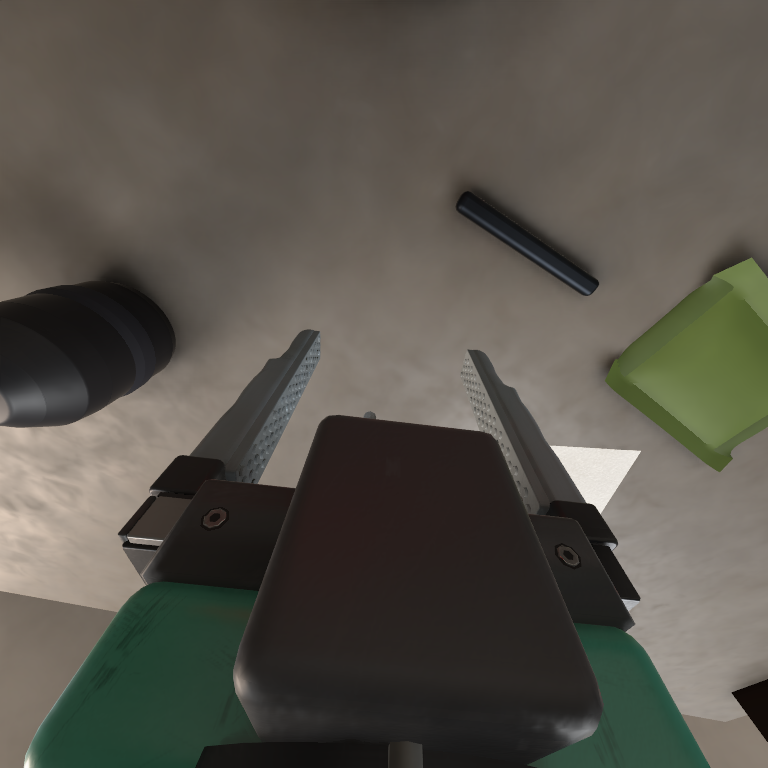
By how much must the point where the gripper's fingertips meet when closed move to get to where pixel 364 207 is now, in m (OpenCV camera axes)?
(-0.017, -0.091, 0.014)

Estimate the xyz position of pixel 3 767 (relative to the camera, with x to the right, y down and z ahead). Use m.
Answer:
(-1.190, 1.199, 0.924)

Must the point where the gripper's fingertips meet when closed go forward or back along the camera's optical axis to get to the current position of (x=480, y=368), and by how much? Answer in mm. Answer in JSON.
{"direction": "back", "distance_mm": 23}

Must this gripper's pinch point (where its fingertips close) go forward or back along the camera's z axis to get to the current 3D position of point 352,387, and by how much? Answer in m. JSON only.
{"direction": "forward", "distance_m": 0.076}

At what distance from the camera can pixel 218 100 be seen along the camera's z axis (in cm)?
15.8

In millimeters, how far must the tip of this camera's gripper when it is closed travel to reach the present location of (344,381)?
83

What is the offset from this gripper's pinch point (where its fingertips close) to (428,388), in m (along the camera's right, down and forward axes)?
(0.032, 0.021, 0.076)

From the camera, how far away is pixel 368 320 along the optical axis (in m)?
0.216

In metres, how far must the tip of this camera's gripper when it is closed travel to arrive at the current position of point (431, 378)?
0.080

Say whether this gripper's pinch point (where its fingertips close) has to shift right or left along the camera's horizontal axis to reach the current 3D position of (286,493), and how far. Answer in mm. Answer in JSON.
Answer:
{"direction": "left", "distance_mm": 25}

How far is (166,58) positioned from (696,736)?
7.919 ft

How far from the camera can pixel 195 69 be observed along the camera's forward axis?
0.152m

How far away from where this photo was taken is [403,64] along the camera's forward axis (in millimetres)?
151

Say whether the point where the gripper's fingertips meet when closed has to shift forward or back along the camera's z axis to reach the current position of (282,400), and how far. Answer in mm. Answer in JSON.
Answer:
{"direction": "back", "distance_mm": 59}

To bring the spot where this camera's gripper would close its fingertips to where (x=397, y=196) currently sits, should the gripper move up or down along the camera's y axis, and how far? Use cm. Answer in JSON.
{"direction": "up", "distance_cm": 9.6}

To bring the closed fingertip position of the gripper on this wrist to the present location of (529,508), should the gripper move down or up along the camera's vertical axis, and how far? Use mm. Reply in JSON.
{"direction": "down", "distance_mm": 53}

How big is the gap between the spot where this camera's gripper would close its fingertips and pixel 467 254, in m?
0.088

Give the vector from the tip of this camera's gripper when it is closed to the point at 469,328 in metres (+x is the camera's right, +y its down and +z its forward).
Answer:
(0.058, -0.024, 0.051)

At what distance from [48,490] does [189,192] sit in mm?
346

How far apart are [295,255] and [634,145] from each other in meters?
0.207
